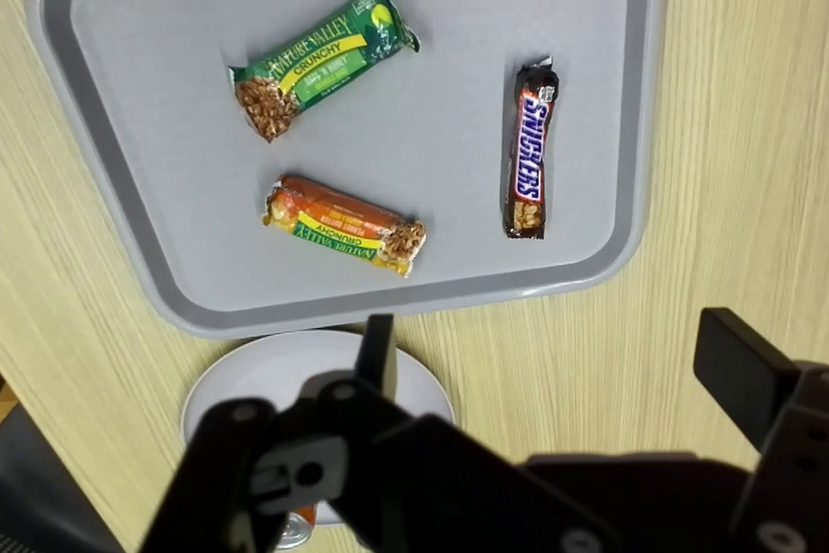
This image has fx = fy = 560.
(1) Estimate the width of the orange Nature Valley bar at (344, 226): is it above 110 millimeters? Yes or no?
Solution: no
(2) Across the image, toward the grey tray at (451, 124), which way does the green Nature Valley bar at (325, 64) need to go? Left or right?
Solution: right
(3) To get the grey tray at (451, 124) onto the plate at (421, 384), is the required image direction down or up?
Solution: down
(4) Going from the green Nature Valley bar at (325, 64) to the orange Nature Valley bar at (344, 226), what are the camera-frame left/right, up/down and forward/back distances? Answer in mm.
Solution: right: 3 millimeters, down: 102 millimeters and forward: 56 millimeters
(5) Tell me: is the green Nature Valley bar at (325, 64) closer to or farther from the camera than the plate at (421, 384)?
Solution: closer
